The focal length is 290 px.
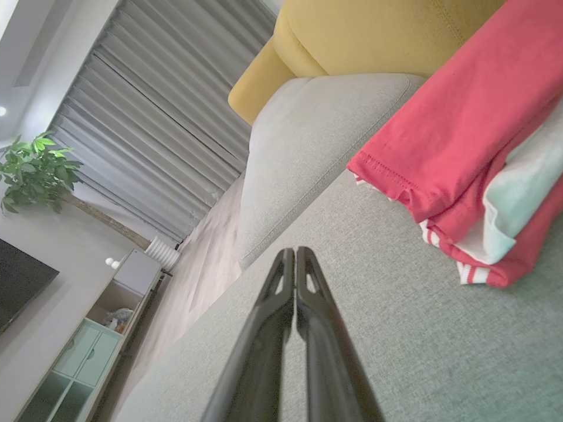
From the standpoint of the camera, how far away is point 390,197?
0.200m

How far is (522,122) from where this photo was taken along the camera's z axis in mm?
136

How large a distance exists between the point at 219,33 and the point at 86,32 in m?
1.335

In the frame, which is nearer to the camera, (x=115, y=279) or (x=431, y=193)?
(x=431, y=193)

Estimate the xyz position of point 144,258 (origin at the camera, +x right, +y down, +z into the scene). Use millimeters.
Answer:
(-1385, 481, 2947)

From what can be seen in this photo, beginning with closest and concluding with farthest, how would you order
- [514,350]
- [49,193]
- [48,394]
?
1. [514,350]
2. [48,394]
3. [49,193]

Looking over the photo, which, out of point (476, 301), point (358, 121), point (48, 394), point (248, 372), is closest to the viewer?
point (248, 372)

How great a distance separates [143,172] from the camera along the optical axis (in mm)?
3714

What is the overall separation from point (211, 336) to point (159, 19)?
3.679 meters

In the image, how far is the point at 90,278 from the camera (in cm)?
276.4

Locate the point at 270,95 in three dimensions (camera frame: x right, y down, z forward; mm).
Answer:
(-99, -1014, 2650)

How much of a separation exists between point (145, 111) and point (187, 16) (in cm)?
109.7

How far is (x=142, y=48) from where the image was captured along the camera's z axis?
10.570ft

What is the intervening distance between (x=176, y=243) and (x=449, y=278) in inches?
168.16

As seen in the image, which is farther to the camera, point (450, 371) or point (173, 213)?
point (173, 213)

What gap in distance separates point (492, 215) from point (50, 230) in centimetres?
359.8

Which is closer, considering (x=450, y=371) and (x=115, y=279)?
(x=450, y=371)

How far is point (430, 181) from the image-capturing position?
17.6cm

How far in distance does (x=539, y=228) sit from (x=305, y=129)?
2.170ft

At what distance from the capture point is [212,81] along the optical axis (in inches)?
133.61

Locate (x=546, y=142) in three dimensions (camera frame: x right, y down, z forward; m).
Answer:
(0.129, -0.034, 0.135)

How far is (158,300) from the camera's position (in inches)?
112.57

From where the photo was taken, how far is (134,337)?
2.645 meters
